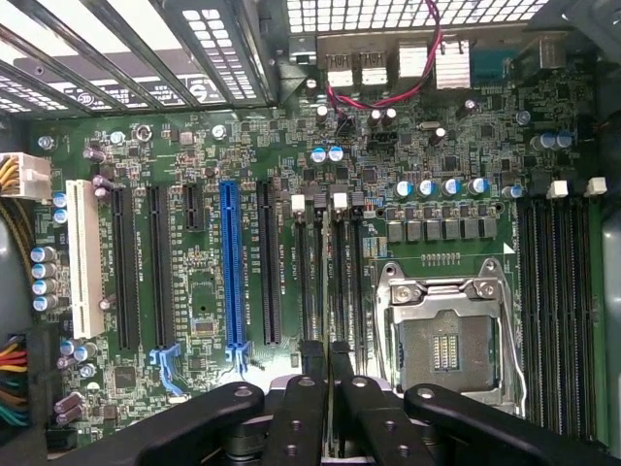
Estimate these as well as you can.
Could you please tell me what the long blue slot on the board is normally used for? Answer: It is normally used for plugging in an expansion card, such as a graphics card.
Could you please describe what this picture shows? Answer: A black gripper reaches over a green circuit board inside an open computer case, with slots, capacitors and a metal-framed processor socket in view and bundles of coloured wires at the left.
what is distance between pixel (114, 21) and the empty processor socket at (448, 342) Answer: roughly 21.2cm
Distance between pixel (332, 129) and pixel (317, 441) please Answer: roughly 17.2cm
